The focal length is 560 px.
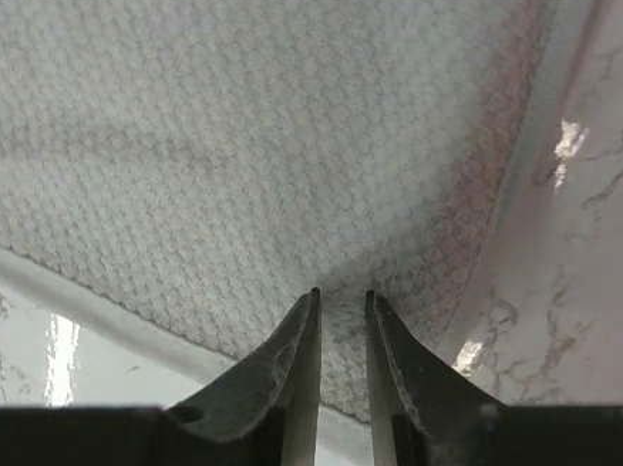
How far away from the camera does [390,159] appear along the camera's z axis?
0.137 meters

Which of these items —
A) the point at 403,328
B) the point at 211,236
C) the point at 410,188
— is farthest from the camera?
the point at 211,236

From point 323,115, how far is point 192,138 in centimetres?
3.8

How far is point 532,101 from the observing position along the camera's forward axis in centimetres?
12.4

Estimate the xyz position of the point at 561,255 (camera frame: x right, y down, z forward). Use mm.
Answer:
(62, 5, 134)

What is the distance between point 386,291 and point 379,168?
0.111 feet

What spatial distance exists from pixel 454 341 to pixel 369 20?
87 mm

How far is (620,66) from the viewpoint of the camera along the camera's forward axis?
116 mm

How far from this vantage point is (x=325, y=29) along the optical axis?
0.133m

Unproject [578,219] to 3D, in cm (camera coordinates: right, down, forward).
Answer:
(6.5, -0.3, 13.0)

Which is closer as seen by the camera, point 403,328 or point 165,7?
point 403,328

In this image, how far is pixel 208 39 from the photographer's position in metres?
0.143

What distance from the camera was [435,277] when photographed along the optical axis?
14.4 centimetres

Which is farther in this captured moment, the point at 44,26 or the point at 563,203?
the point at 44,26

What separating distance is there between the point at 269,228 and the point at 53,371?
0.105m

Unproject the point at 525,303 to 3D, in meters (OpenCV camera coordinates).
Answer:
(0.056, 0.018, 0.141)

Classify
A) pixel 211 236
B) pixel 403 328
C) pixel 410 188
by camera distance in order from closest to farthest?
pixel 403 328, pixel 410 188, pixel 211 236

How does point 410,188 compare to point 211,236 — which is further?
point 211,236

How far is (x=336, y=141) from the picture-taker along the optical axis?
141mm

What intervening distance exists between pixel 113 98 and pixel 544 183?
11.6 cm

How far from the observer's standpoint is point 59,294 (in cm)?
18.8

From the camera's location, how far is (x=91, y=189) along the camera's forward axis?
0.556 feet

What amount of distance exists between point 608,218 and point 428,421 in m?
0.085
